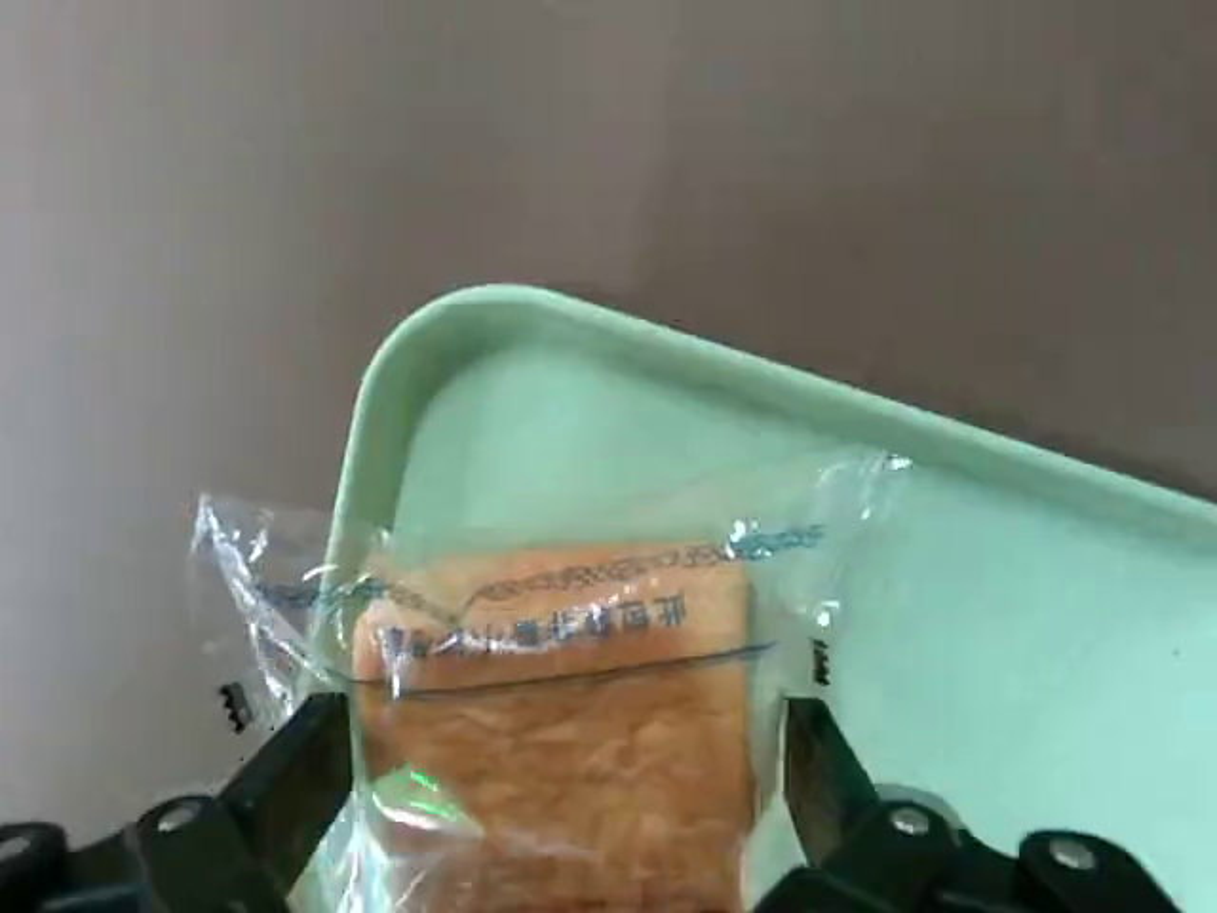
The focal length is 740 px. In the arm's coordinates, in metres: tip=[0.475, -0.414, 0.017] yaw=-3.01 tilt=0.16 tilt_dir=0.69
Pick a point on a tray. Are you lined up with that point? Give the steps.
Tray: at (1023, 664)
Going straight down, the gripper lands at: (572, 706)
Error right in the image ≈ 0.094 m
Error up in the image ≈ 0.009 m
Image right, in the arm's axes = (cos(yaw), sin(yaw)) = (cos(-3.01), sin(-3.01)) = (-0.991, -0.131)
Image up, in the arm's axes = (-sin(yaw), cos(yaw)) = (0.131, -0.991)
Move = error right * image right + error up * image up = 0.094 * (-0.991, -0.131) + 0.009 * (0.131, -0.991) = (-0.092, -0.021) m
Target = tip + move = (0.475, -0.414) + (-0.092, -0.021) = (0.383, -0.435) m
Distance to move = sqrt((-0.092)^2 + (-0.021)^2) = 0.094 m
Lined up (within 0.02 m)? 0.094 >= 0.02, so no
